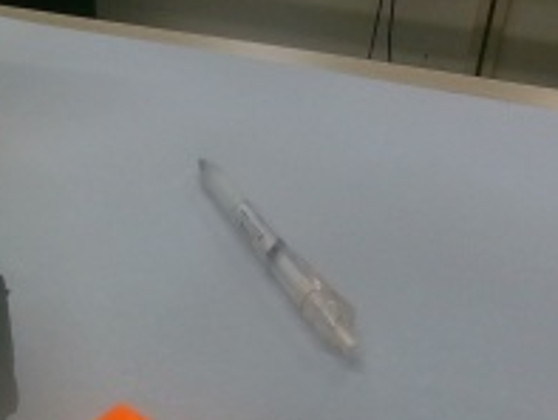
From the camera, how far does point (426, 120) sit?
1.215 feet

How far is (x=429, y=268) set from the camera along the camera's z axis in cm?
24.8

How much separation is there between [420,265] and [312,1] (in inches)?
55.64

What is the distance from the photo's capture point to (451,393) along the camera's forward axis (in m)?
0.192

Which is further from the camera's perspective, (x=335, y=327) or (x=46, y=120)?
(x=46, y=120)

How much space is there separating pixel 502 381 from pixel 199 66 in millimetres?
319

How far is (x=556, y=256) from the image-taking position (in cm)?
25.8

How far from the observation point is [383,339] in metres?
0.213

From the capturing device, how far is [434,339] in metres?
0.213

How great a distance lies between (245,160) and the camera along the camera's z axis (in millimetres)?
323

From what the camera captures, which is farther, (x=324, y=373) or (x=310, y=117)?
(x=310, y=117)

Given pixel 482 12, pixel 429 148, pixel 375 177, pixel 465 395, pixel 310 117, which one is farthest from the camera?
pixel 482 12

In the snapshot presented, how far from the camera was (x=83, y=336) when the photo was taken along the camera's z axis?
8.20 inches

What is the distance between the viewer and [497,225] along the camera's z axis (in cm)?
27.6

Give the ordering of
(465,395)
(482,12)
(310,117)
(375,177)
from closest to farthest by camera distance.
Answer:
(465,395) < (375,177) < (310,117) < (482,12)

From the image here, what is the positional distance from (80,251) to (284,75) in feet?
0.744

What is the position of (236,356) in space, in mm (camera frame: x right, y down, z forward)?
(-14, 49, 203)

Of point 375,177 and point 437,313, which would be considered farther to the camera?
point 375,177

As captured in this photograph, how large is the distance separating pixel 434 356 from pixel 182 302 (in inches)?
3.59

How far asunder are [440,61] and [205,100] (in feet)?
4.064

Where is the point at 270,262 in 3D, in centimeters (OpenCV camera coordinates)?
(-0.4, 2.1, 23.8)

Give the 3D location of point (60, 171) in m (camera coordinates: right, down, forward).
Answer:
(-0.111, -0.019, 0.309)

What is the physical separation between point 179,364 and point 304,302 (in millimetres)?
50
